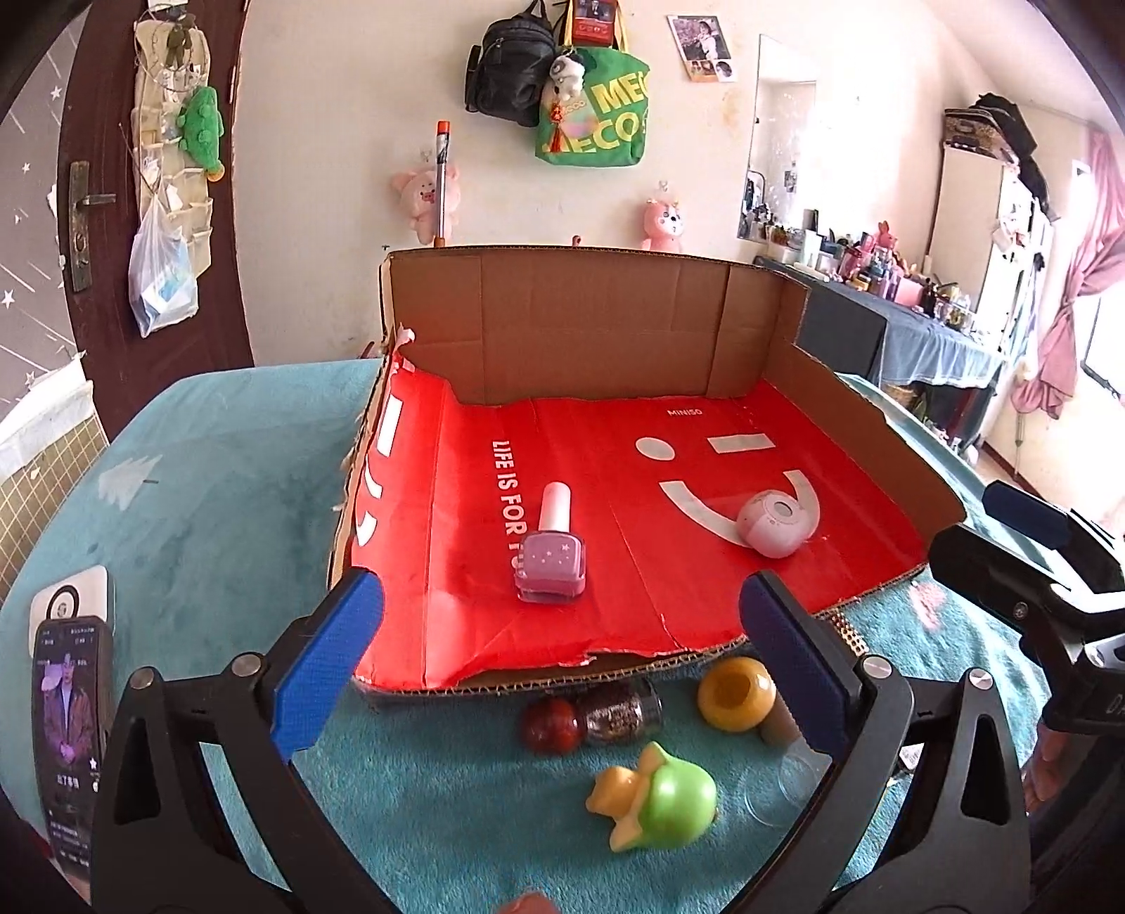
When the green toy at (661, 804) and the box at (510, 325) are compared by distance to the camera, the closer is the green toy.
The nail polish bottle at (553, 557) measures 1.2 inches across.
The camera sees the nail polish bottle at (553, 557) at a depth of 8.4 inches.
